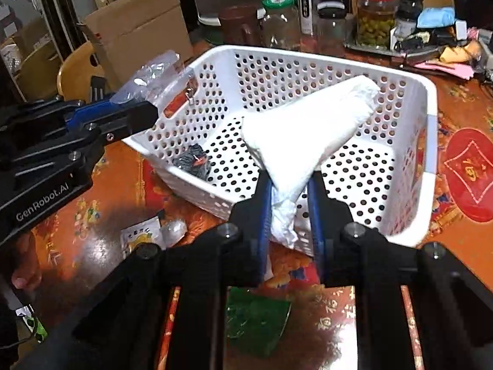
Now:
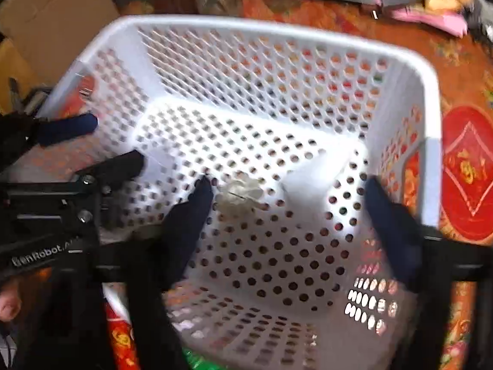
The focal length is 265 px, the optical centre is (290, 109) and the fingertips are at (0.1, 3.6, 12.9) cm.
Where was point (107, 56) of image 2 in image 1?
[209, 69]
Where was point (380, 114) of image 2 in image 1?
[402, 121]
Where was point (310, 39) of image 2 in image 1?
[359, 67]
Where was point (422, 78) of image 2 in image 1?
[427, 88]
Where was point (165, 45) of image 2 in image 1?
[254, 68]
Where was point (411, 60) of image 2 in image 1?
[421, 79]
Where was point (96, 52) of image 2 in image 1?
[202, 63]
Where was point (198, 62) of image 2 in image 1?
[277, 83]
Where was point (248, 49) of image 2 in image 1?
[317, 74]
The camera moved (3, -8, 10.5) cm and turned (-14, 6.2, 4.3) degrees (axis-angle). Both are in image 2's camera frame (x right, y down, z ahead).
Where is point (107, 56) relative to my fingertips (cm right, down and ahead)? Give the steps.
In image 1: (209, 69)
Lens distortion: too large to triangulate
Depth by eye ~ 23.3 cm
Right of the camera ~ -19.8 cm
Down from the camera ~ -5.8 cm
From the fingertips = (right, down, depth) - fingertips = (-19.8, -5.8, 23.3) - (0.1, 3.6, 12.9) = (-19.9, -9.4, 10.4) cm
Would closing now pinch that exact spot? no
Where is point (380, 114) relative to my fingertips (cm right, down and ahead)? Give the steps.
In image 1: (402, 121)
Lens distortion: small
Without the rotation = (402, 121) rotated by (14, -6.2, -4.3) degrees = (370, 49)
Parallax in y = 49 - 114 = -65 px
Pixels from centre = 49 - 109 = -60 px
Depth = (focal length * move down - pixels from centre * move ahead) / parallax = (265 * (-8) - (-60) * 10.5) / (-65) = (-2120 - (-630)) / (-65) = -1490 / (-65) = 22.9 cm
Right of the camera ~ 8.1 cm
Down from the camera ~ 0.5 cm
From the fingertips = (right, down, depth) - fingertips = (8.1, 0.5, 22.9) - (0.1, 3.6, 12.9) = (8.0, -3.1, 10.0) cm
Would closing now pinch that exact spot? no
